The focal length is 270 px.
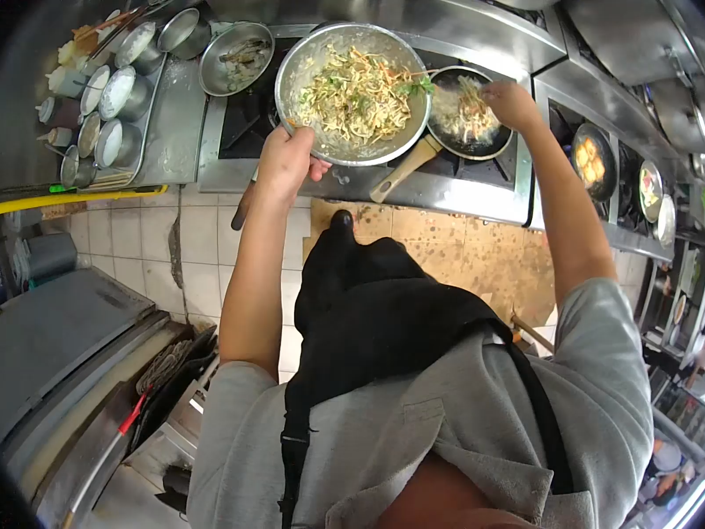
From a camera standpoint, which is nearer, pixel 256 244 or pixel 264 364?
pixel 256 244

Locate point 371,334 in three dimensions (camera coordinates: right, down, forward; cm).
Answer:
(1.9, 7.1, 27.2)

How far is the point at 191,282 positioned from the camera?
1.320 metres

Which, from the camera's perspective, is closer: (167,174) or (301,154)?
(301,154)

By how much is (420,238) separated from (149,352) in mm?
1430

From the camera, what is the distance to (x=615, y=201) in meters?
0.530

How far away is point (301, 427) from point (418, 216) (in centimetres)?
120.2

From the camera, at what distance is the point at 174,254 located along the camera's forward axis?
1.255m

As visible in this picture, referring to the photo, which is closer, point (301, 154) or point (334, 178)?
point (301, 154)

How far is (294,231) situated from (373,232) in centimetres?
38.5

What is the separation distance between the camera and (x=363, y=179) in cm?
52.7

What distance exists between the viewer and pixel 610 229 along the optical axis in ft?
1.839

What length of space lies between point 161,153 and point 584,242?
79.8 cm

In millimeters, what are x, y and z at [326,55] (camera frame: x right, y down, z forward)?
(-43, -305, 309)

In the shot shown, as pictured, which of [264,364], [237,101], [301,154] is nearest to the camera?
[301,154]

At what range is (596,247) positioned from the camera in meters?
0.224

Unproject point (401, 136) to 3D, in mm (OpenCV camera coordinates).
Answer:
(69, -186, 359)

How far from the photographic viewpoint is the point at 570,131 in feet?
1.563

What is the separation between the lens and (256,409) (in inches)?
8.83

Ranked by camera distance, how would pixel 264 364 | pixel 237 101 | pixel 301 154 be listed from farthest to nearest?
pixel 237 101, pixel 264 364, pixel 301 154

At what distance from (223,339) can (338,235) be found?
0.503 metres

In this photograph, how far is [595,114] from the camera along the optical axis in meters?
0.482

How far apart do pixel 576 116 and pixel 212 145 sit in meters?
0.942
